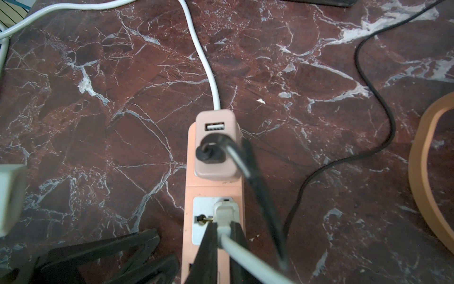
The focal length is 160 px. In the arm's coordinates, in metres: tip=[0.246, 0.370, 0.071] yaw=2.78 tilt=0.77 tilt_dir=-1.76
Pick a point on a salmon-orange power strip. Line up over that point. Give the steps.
Salmon-orange power strip: pixel (189, 196)
Going straight down, the gripper lands at: (224, 230)
Error right in the picture ≈ -0.036 m
Error up in the picture ≈ 0.016 m
Picture right, in the arm's axes = (cos(yaw), sin(yaw)) = (cos(2.78), sin(2.78)) = (-0.935, 0.354)
Picture up, in the arm's axes = (-sin(yaw), cos(yaw)) = (-0.354, -0.935)
Move = error right * picture right + error up * picture up = -0.036 * (-0.935, 0.354) + 0.016 * (-0.354, -0.935) = (0.028, -0.028) m
Goal = tip + move = (0.246, 0.370) + (0.028, -0.028) = (0.274, 0.342) m
Distance to move = sqrt(0.028^2 + (-0.028)^2) = 0.040 m
Lined up to begin with (within 0.02 m)? 0.040 >= 0.02, so no
